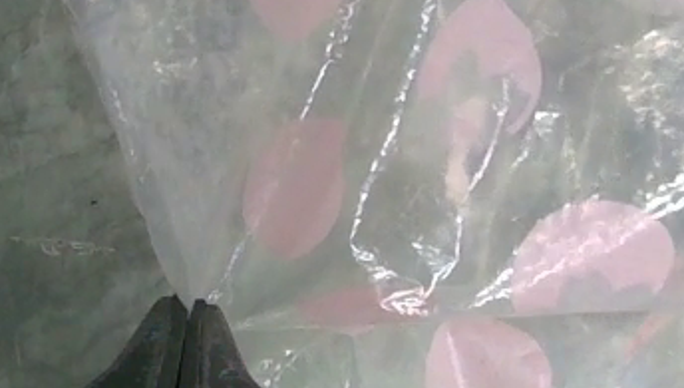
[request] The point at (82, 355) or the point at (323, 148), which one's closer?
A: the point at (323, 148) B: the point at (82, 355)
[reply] B: the point at (82, 355)
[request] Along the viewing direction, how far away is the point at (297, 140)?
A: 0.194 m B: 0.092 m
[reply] A: 0.194 m
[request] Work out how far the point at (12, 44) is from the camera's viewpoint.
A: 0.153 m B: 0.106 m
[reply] A: 0.153 m
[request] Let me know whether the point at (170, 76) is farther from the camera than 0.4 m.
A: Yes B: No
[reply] B: No
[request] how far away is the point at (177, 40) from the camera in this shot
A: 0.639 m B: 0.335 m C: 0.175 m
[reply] C: 0.175 m
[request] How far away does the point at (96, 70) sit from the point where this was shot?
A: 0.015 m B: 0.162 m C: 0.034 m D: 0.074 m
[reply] B: 0.162 m
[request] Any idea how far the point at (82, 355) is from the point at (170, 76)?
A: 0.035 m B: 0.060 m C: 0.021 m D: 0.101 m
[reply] B: 0.060 m
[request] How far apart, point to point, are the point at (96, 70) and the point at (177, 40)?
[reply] 0.020 m
